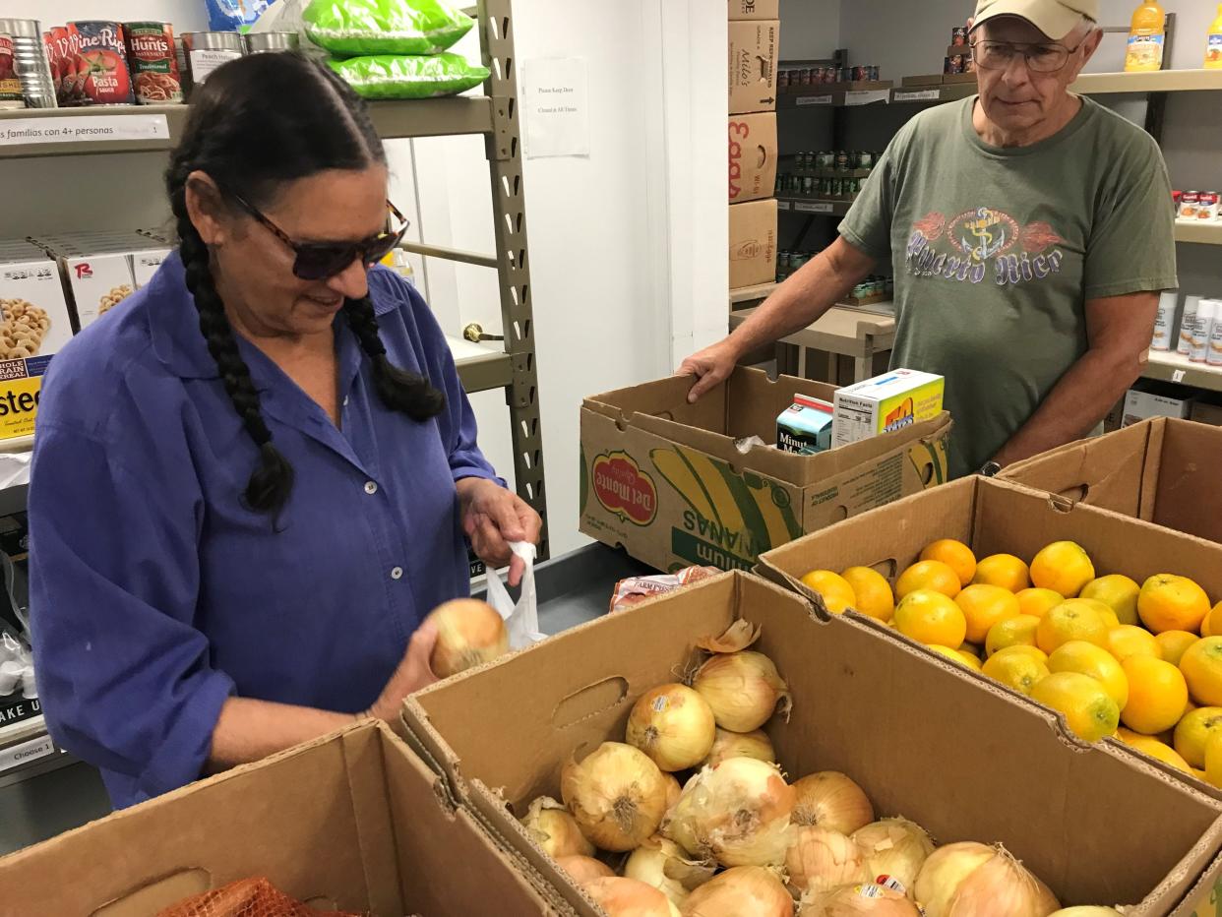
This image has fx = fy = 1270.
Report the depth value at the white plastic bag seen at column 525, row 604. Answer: 1.37 m
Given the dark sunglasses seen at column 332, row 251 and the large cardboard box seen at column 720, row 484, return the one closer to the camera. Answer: the dark sunglasses
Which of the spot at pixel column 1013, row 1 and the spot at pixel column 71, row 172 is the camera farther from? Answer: the spot at pixel column 71, row 172
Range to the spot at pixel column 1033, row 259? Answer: 1.80 m
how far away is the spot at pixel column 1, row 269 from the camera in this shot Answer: 1.67 m
